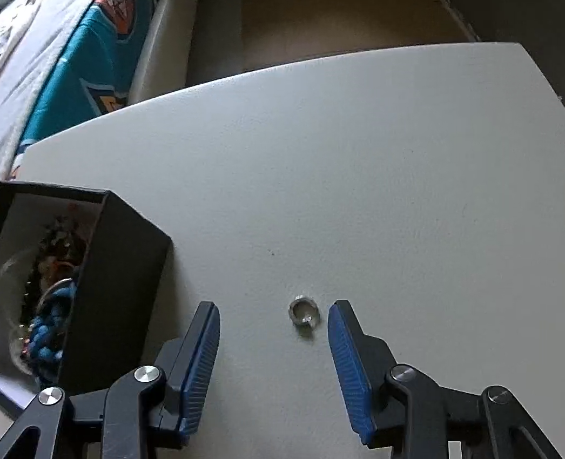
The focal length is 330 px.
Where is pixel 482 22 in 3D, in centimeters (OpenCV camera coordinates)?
(56.4, -57.3, 67.3)

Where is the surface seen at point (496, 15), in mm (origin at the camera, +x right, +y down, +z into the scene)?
(558, -547, 595)

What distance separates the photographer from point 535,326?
0.123m

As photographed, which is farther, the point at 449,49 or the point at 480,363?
the point at 449,49

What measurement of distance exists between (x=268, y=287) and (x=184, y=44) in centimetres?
77.5

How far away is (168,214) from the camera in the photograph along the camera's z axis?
0.182m

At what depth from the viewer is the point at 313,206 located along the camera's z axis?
0.168 metres

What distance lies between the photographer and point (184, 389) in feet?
0.244

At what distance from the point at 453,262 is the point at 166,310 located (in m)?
0.145

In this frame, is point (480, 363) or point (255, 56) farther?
point (255, 56)

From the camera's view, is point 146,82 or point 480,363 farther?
point 146,82

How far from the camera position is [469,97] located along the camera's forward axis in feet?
0.568

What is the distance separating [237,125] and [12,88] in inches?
14.22

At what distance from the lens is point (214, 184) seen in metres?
0.183

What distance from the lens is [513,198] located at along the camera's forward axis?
14.7 centimetres

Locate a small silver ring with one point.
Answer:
(302, 313)

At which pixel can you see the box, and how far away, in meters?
(121, 276), 0.137 meters

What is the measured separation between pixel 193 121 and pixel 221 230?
0.270 feet

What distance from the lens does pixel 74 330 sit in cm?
10.8

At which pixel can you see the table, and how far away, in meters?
(375, 179), 0.167 meters
